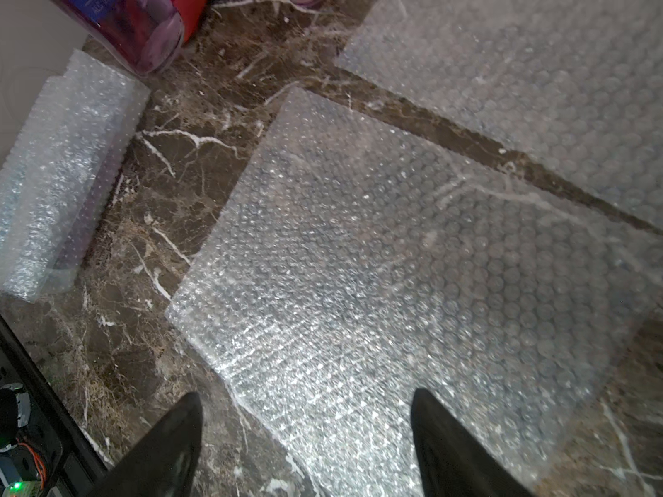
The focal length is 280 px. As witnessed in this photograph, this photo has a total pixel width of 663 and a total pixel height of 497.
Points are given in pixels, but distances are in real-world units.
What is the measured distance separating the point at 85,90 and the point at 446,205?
377 mm

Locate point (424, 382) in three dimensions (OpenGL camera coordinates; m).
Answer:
(0.066, -0.090, -0.208)

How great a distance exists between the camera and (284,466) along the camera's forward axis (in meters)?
0.225

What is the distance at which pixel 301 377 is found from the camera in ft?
0.760

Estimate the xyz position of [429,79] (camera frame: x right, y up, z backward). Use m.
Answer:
(0.080, 0.131, -0.239)

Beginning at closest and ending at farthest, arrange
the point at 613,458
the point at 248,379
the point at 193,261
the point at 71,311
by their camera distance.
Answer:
1. the point at 613,458
2. the point at 248,379
3. the point at 193,261
4. the point at 71,311

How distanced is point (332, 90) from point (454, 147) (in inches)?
4.79

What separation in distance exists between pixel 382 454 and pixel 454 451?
16.5 cm

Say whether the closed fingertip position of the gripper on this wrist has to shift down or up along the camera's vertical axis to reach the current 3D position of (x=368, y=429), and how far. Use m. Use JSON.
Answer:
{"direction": "down", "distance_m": 0.076}

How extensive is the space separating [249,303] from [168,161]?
0.634 ft

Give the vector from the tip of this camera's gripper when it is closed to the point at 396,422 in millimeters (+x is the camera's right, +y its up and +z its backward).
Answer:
(55, -68, -113)

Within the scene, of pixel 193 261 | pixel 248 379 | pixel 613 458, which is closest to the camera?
pixel 613 458

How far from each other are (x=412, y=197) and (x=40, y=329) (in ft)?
1.581

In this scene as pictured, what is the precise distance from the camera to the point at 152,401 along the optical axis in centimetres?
26.9

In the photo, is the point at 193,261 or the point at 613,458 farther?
the point at 193,261

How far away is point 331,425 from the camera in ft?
0.721

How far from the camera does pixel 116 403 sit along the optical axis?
0.281 m

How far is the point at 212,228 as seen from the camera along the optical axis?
277mm

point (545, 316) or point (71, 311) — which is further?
point (71, 311)

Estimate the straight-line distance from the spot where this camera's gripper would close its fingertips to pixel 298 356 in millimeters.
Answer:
145

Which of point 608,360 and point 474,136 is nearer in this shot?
point 608,360

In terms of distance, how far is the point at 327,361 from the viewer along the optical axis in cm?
22.8

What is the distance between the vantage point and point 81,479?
27.6cm

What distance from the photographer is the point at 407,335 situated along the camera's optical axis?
215 mm

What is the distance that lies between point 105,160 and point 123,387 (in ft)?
0.788

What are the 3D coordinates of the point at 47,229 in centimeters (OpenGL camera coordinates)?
(-31.0, 1.9, -27.3)

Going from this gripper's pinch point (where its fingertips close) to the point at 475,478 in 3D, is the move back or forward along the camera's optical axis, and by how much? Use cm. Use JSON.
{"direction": "back", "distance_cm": 3.1}
